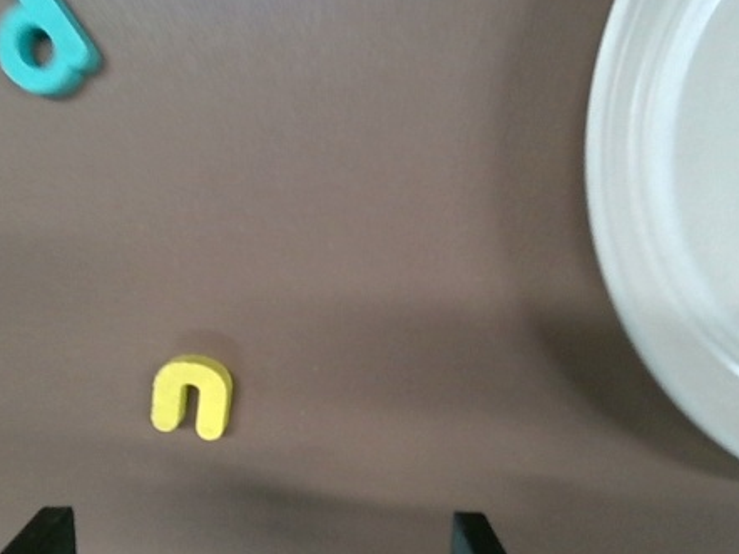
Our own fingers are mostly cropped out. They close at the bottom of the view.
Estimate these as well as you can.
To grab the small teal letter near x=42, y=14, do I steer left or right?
Left.

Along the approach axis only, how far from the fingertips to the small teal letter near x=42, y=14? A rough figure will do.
Roughly 3cm.

